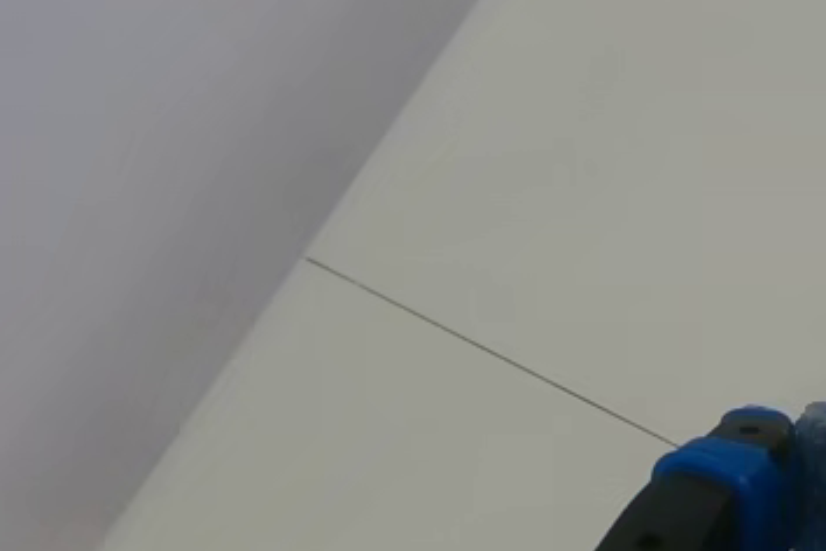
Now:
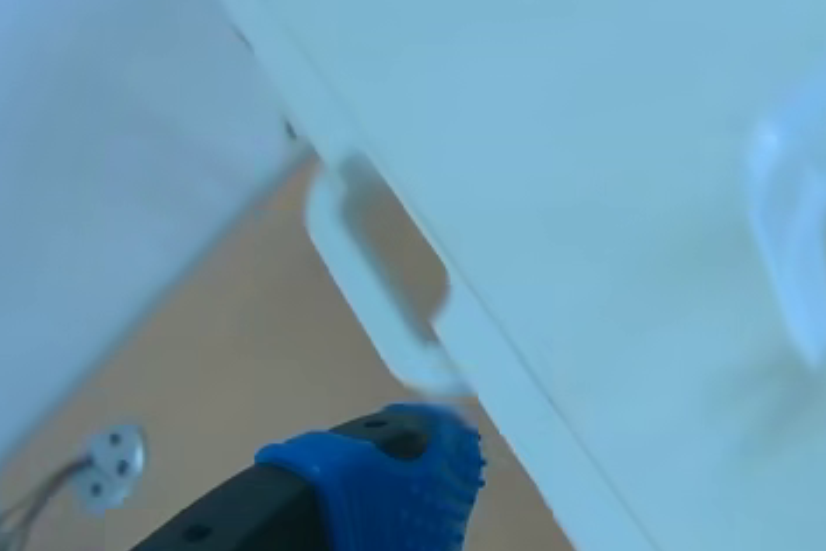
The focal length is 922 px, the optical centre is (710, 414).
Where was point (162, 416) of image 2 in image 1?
out of view
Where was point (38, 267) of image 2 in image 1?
out of view
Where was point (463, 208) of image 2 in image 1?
out of view
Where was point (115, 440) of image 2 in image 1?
out of view
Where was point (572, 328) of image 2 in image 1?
out of view
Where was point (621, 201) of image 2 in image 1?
out of view
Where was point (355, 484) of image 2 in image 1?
on the gripper
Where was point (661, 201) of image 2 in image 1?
out of view
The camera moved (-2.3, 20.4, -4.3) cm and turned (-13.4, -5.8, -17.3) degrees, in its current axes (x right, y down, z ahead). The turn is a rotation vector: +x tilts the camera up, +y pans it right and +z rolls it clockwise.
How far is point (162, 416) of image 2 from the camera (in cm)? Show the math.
Match in image 1: out of view, so can't triangulate
Depth ≈ 71.0 cm
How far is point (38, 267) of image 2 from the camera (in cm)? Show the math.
Match in image 1: out of view, so can't triangulate
Depth ≈ 68.9 cm
